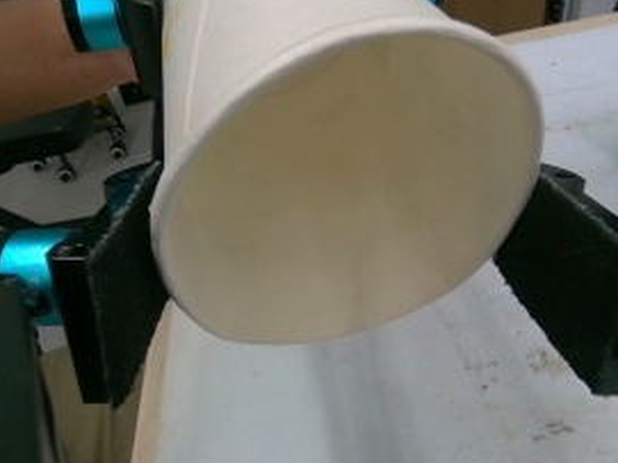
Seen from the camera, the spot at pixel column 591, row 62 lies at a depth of 0.460 m.
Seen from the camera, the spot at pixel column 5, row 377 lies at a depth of 0.055 m.
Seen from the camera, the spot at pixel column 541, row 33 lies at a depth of 0.540 m.
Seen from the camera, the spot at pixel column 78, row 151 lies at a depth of 2.014 m.
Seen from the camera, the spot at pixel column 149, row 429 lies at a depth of 0.222 m.
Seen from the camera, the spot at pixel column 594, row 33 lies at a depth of 0.517 m.
